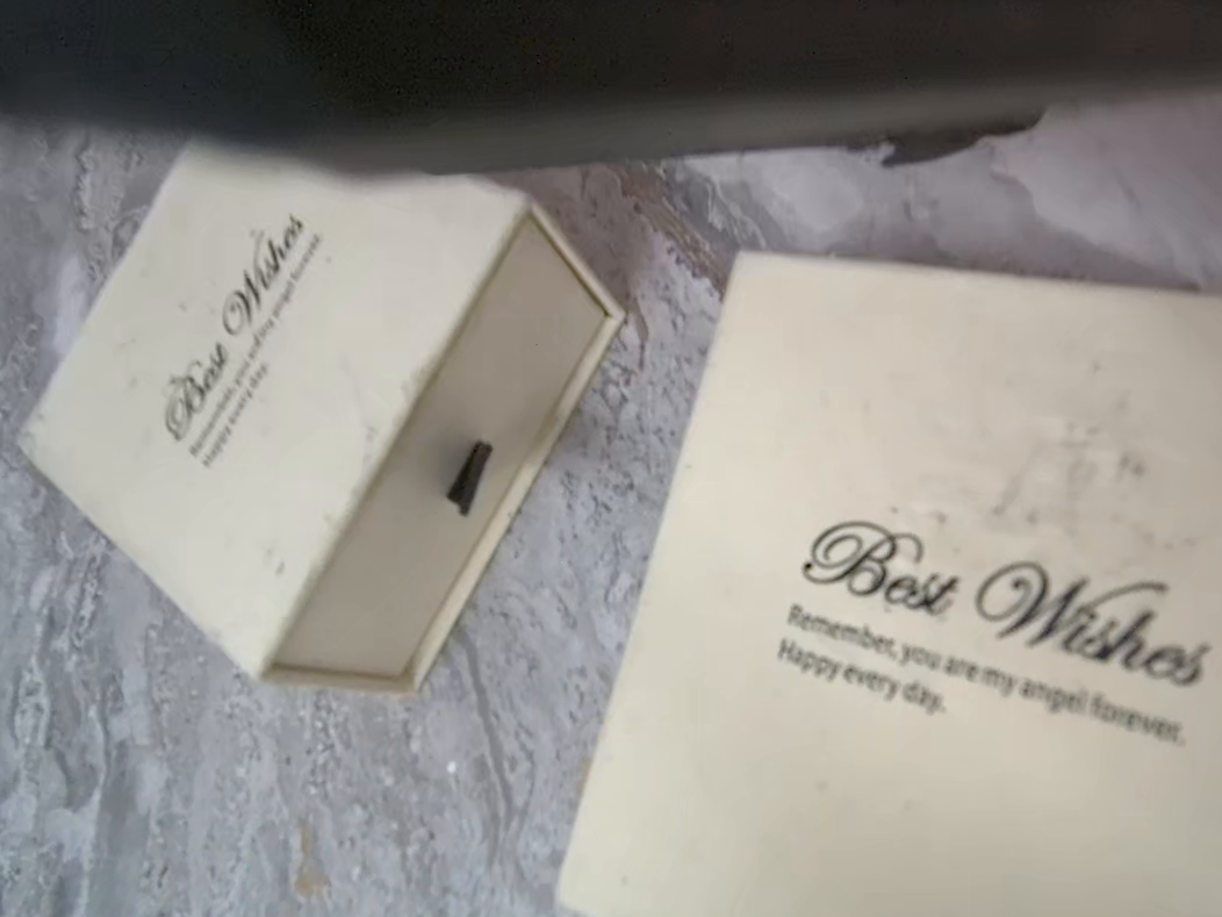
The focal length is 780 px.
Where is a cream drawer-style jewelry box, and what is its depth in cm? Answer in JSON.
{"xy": [338, 350], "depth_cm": 12.2}
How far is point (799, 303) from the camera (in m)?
0.108
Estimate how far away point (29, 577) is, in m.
0.190
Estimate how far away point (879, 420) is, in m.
0.099
